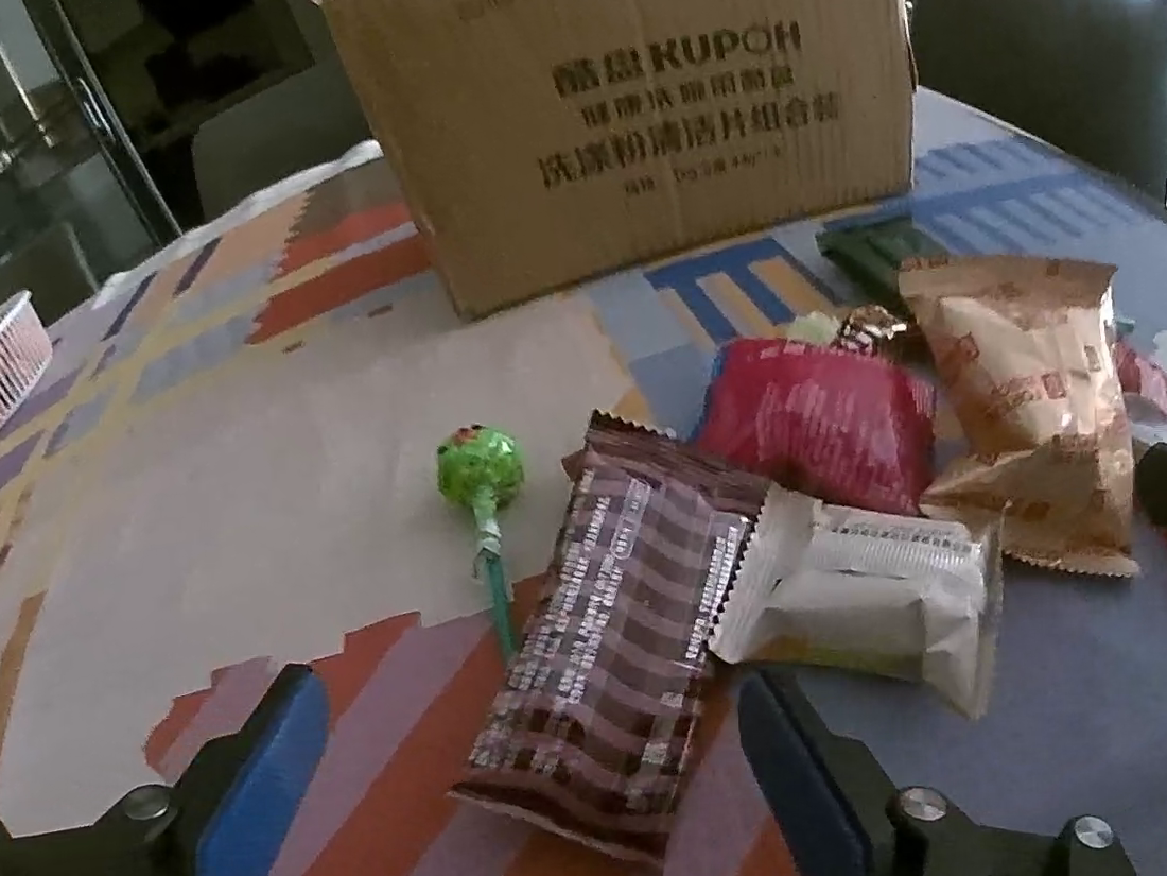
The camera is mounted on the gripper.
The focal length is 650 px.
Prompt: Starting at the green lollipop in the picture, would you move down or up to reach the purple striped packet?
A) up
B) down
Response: B)

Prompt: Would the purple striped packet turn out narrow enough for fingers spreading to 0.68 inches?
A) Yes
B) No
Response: B)

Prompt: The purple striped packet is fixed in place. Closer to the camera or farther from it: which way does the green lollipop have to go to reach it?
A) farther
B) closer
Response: B)

